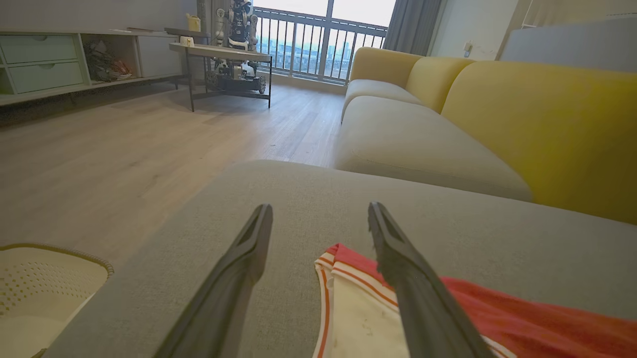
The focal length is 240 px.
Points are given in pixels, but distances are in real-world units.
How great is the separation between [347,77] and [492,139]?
111.34 inches

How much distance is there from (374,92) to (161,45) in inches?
72.38

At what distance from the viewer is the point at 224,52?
1.79 meters

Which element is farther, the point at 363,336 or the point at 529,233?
the point at 529,233

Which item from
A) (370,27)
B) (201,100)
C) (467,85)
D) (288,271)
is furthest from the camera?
(370,27)

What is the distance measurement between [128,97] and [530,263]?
8.669ft

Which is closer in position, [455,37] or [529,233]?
[529,233]

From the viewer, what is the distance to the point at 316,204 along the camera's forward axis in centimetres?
38.4

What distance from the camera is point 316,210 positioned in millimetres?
369

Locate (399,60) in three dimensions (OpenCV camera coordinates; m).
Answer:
(0.816, -1.098, 2.406)

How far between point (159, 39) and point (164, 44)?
7.1 centimetres

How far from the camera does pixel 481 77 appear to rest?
3.791ft

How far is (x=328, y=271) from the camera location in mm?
264

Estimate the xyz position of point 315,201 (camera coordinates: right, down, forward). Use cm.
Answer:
(-0.2, 4.8, 39.2)

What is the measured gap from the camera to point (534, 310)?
228mm

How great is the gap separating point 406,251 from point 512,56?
189.2 cm

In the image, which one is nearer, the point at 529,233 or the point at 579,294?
the point at 579,294

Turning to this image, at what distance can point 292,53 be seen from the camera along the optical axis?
3458mm

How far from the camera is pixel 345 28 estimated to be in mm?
3252

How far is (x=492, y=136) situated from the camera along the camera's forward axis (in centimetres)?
96.0

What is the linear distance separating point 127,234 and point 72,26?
186.8cm

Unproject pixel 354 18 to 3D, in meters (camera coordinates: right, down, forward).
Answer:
(0.498, -2.035, 3.203)

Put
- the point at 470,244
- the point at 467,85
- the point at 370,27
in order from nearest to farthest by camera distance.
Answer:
1. the point at 470,244
2. the point at 467,85
3. the point at 370,27
